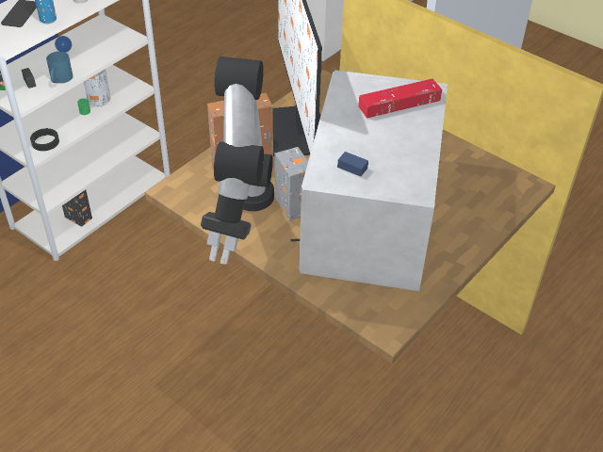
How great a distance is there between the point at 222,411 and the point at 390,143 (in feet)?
3.727

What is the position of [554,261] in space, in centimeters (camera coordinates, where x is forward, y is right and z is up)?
(317.5, 94.4, -13.2)

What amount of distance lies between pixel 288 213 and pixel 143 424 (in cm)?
91.6

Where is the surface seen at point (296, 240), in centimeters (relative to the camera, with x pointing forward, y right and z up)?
(216.4, -1.3, -3.7)

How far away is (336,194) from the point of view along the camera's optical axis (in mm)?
1882

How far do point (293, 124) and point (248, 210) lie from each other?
1.229 ft

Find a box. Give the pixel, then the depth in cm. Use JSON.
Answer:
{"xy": [399, 98], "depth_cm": 207.4}

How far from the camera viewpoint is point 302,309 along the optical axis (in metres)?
2.991

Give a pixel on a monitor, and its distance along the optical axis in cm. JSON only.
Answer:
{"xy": [301, 76], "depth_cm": 222.5}

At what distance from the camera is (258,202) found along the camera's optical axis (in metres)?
2.218

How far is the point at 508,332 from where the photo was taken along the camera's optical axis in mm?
2935

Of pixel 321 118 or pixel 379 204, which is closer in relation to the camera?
pixel 379 204

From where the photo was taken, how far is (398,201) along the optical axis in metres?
1.871

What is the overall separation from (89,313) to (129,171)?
72.3 cm

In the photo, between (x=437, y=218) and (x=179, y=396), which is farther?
(x=179, y=396)

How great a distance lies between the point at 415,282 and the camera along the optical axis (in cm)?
203.6

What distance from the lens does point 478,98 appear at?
2.482m

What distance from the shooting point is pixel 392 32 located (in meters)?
2.561

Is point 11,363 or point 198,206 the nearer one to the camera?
point 198,206
